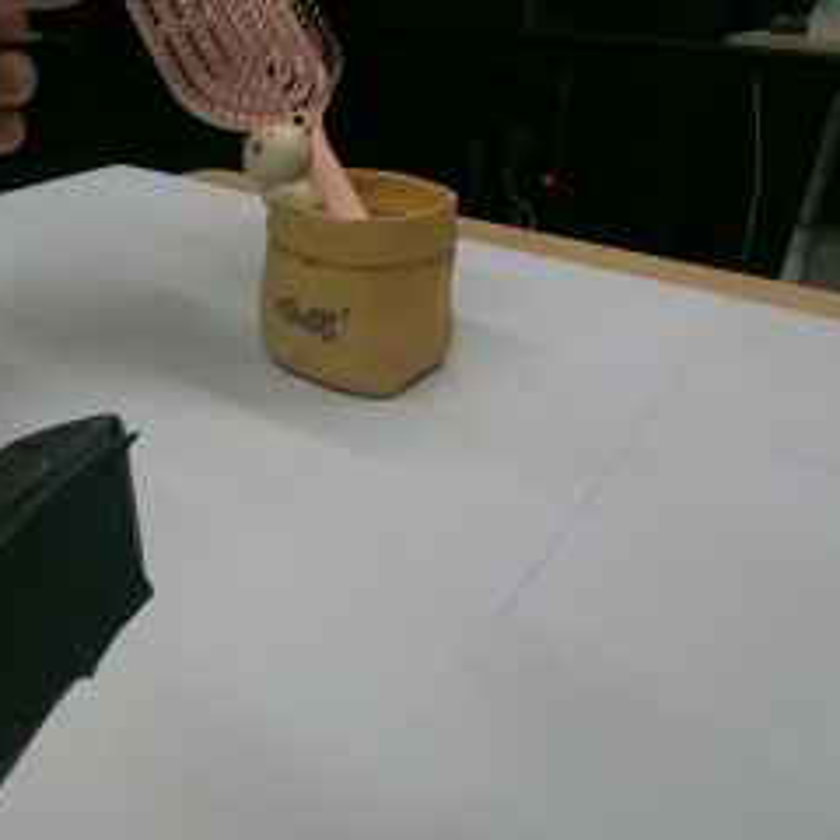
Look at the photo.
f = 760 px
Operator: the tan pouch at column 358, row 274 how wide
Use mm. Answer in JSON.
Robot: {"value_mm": 76}
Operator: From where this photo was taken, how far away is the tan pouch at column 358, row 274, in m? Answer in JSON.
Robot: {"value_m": 0.290}
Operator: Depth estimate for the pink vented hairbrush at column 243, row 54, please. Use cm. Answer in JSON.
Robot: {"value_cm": 31.0}
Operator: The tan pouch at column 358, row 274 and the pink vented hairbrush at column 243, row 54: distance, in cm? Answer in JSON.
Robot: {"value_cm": 10.9}
